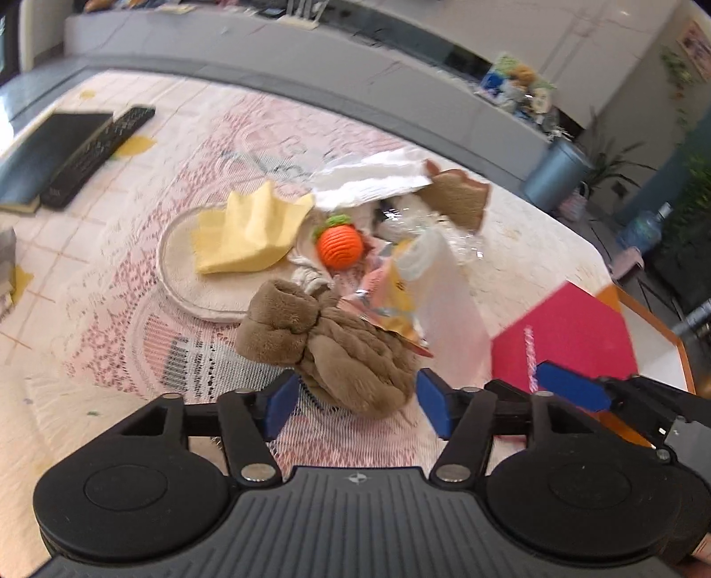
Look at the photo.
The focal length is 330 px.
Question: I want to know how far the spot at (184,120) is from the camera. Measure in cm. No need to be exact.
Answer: 38 cm

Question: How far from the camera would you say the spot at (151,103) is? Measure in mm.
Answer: 377 mm

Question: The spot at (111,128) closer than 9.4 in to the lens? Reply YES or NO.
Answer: NO

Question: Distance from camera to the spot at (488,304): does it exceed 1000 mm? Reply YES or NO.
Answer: NO

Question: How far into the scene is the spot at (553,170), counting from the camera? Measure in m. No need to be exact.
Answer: 1.42 m

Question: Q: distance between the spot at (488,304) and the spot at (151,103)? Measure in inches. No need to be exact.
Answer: 22 in

